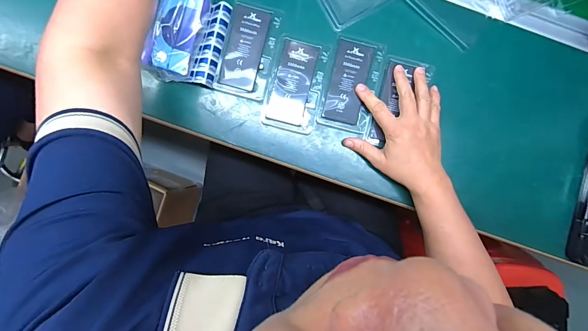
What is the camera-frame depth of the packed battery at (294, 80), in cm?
43.8
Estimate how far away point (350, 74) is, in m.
0.435
